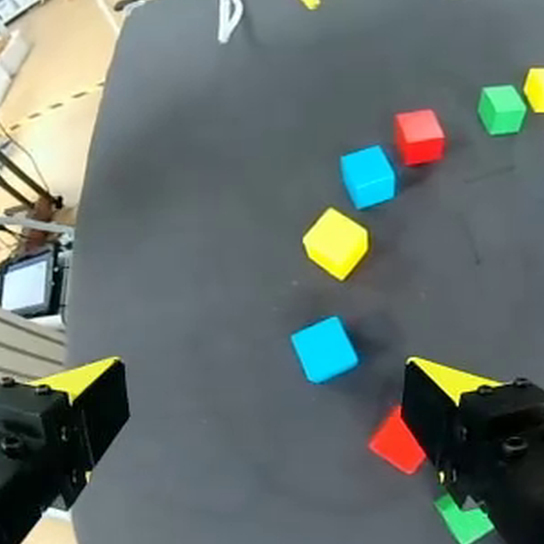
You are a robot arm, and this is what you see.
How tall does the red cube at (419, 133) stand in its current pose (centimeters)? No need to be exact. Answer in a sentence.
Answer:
In this pose, the height of the red cube at (419, 133) is 3 centimetres.
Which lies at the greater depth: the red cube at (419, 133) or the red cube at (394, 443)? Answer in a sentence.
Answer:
When the red cube at (419, 133) and the red cube at (394, 443) are compared by camera distance, the farther is the red cube at (419, 133).
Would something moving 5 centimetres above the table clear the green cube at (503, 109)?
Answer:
yep
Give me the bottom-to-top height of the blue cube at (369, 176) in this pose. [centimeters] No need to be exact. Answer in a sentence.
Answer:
In this pose, the height of the blue cube at (369, 176) is 3 centimetres.
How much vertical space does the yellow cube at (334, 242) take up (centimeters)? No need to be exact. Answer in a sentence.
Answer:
The yellow cube at (334, 242) stands 3 centimetres high.
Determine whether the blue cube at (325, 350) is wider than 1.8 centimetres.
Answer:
yep
